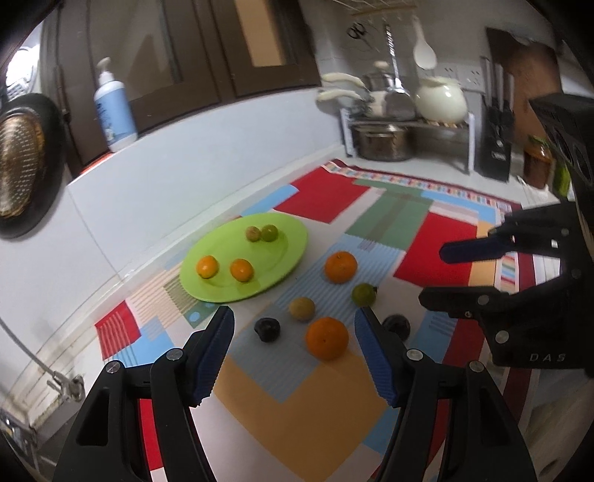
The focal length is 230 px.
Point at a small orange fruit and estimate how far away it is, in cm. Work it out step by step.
Location: (240, 268)
Edge pixels: (233, 261), (250, 279)
Size in the image = sqrt((250 - 233)^2 + (279 - 261)^2) = 25 px
Physical size: about 3.5 cm
Distance = focal length * physical size / size in the image = 230 * 3.5 / 25 = 32.2 cm
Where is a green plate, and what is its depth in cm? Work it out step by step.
Location: (273, 260)
Edge pixels: (182, 286), (306, 228)
Size in the image = sqrt((306 - 182)^2 + (286 - 228)^2) = 137 px
Physical size: about 21.7 cm
Distance = focal length * physical size / size in the image = 230 * 21.7 / 137 = 36.4 cm
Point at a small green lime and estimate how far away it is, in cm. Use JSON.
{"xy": [364, 295], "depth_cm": 23.4}
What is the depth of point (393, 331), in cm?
19.1
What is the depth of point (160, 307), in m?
0.317
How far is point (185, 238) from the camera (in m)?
0.400
